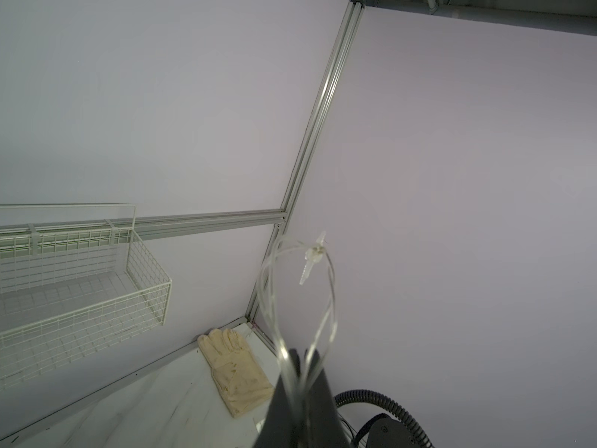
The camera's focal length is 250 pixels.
**Using a camera-centered coordinate system with x forward, y right, z up, where is the glove, in inches?**
(26.7, -6.4, -16.7)

